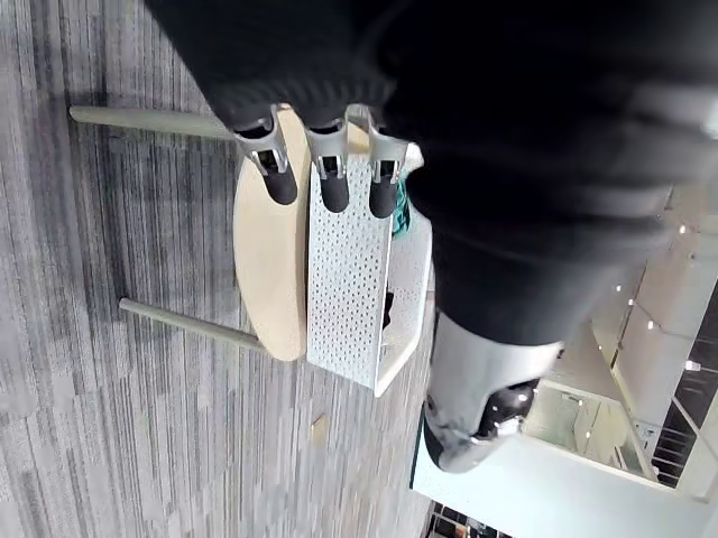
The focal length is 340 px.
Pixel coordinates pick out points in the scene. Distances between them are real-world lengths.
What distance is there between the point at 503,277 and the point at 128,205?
0.812m

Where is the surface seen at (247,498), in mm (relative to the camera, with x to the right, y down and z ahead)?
(-428, 791, 1205)

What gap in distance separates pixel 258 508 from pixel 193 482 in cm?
43.1

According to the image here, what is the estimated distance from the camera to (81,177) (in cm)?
60.7

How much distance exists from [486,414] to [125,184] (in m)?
0.803

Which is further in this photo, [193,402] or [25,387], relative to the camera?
[193,402]

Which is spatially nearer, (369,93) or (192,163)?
(369,93)

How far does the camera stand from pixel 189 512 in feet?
3.194

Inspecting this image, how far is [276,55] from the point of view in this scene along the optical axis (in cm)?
6.0

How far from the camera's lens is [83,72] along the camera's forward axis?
22.55 inches

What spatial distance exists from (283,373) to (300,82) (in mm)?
1288

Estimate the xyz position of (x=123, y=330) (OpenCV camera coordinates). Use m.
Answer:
(-0.522, 0.114, 0.726)

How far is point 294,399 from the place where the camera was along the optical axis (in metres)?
1.353

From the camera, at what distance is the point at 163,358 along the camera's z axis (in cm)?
81.5

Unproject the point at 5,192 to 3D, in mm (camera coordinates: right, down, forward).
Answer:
(-570, -134, 524)

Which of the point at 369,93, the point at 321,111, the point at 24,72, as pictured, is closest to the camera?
the point at 369,93

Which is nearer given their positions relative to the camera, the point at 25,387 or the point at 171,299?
the point at 25,387

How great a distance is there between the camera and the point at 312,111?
9.7cm

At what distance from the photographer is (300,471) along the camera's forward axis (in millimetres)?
1518

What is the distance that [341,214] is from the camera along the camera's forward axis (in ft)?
1.629

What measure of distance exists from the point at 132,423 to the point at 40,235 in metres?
0.459

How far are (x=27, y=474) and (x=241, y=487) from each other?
2.251ft

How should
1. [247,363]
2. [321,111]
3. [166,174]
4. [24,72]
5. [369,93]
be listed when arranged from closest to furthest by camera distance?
[369,93]
[321,111]
[24,72]
[166,174]
[247,363]
